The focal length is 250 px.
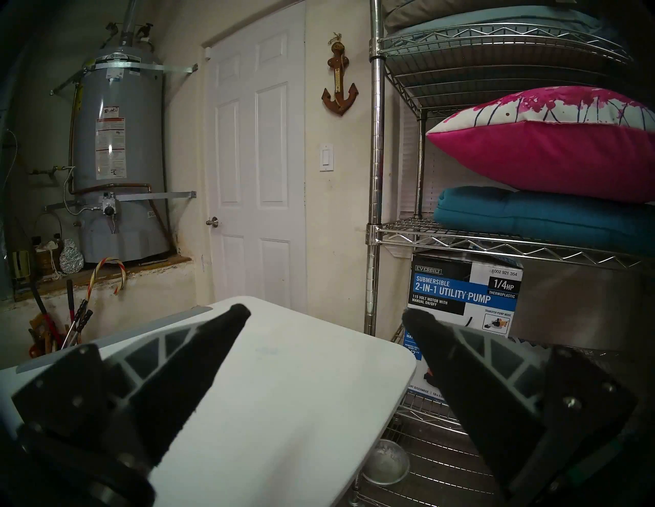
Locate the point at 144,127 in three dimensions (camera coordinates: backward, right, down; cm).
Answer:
(-143.3, -118.2, -81.1)

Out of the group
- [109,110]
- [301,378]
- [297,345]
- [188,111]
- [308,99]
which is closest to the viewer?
[301,378]

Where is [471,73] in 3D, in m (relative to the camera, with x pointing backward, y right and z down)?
(-0.487, 0.331, -0.403)

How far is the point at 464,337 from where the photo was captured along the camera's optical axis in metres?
0.078

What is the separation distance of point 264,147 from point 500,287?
4.003 feet

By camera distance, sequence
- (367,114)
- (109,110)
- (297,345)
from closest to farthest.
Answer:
(297,345) < (367,114) < (109,110)

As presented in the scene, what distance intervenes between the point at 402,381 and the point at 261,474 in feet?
0.730

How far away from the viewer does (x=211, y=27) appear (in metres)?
1.289

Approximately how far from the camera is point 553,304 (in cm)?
70.3

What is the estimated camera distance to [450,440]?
31.82 inches

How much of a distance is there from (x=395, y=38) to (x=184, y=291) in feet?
5.996

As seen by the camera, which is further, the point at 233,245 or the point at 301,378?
the point at 233,245

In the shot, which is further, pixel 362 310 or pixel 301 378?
pixel 362 310

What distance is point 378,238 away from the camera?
484mm

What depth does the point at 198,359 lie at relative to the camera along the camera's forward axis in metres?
0.079

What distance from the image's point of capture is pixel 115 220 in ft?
4.331

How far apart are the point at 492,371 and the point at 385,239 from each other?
0.467 metres

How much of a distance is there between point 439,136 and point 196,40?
6.200 ft

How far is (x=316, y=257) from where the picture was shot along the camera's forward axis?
1.201 meters

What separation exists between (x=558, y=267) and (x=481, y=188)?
1.638ft

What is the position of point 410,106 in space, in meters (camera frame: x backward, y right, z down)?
(-0.690, 0.251, -0.426)

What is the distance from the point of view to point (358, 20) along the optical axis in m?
0.885

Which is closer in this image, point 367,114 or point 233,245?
point 367,114
